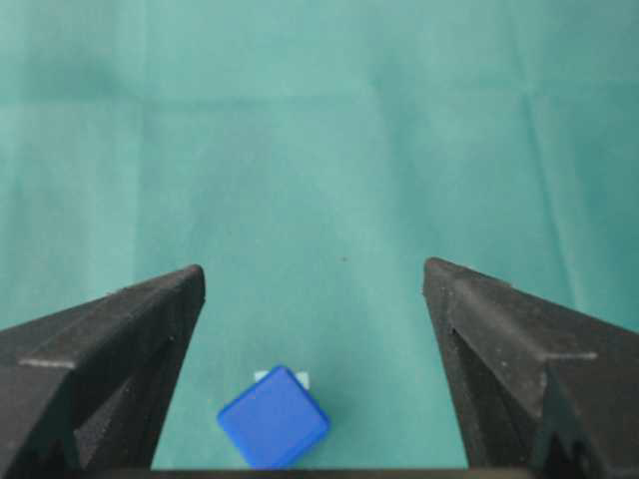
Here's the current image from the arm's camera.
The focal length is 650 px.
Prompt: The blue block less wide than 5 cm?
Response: yes

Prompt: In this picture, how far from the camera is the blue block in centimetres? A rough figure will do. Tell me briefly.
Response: 28 cm from the camera.

